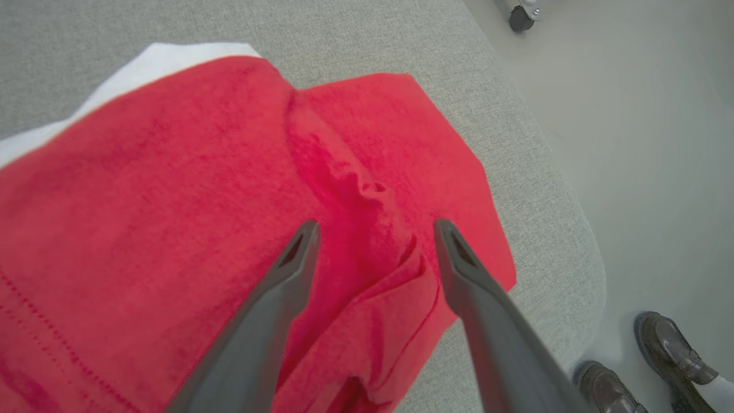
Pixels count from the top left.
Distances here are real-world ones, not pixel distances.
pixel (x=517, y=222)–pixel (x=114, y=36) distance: 30.0 cm
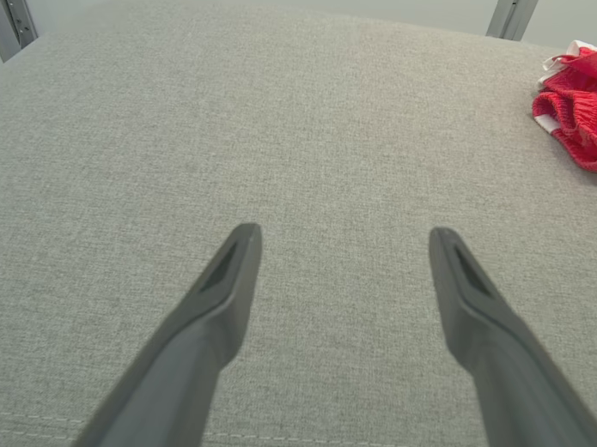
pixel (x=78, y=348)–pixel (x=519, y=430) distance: 20.8 cm
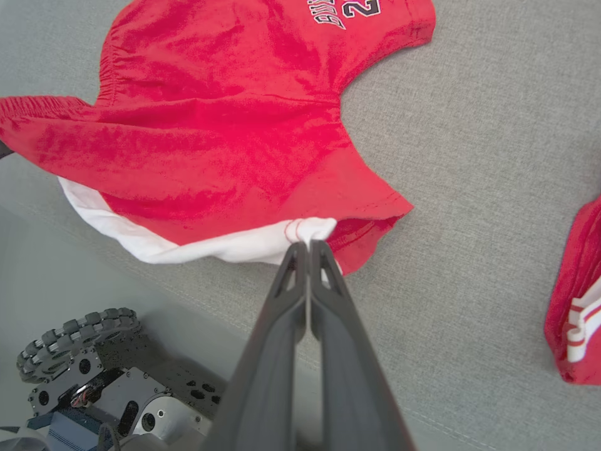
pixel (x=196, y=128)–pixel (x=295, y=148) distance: 8.5 cm
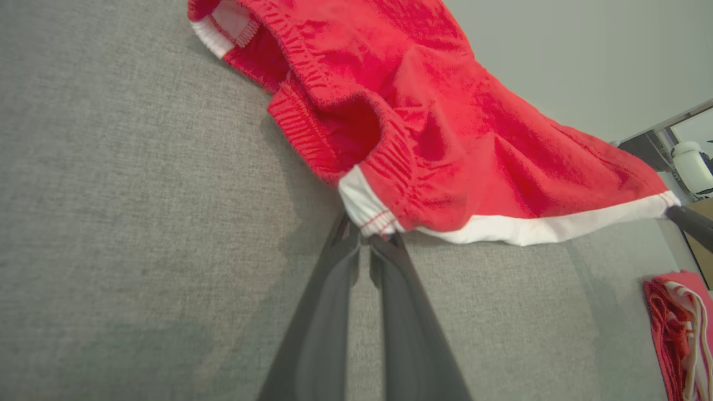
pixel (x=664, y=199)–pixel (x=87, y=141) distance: 33.8 cm
